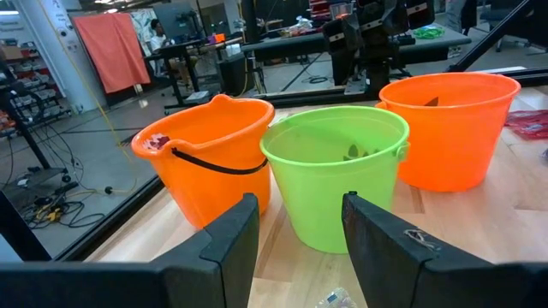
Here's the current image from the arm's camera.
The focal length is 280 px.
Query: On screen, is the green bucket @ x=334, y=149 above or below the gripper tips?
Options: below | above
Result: above
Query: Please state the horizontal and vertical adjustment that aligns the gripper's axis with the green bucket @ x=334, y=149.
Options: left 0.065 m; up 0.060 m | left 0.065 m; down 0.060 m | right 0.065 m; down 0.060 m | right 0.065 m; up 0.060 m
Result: right 0.065 m; down 0.060 m
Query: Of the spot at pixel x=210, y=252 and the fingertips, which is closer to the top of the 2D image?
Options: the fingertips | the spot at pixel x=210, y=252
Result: the fingertips
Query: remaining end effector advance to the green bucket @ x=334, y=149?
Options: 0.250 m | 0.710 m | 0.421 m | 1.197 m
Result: 0.250 m
